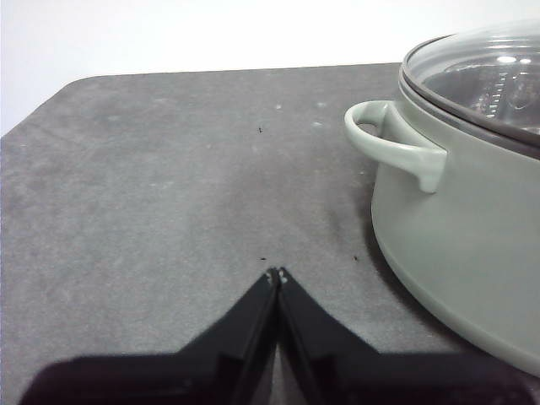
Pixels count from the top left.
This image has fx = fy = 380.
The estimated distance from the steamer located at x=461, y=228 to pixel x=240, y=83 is 54 centimetres.
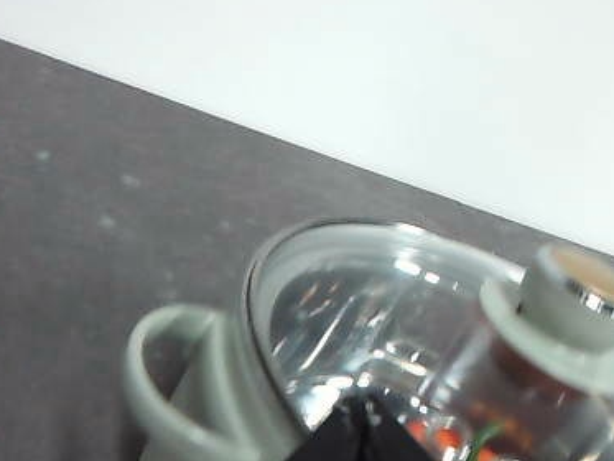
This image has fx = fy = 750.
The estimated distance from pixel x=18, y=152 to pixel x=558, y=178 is 65 centimetres.
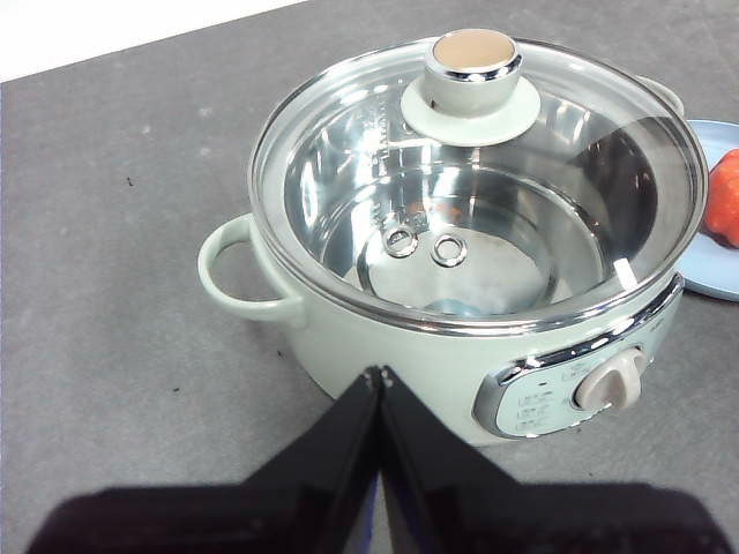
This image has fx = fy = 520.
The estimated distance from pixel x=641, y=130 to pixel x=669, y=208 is 6 centimetres.
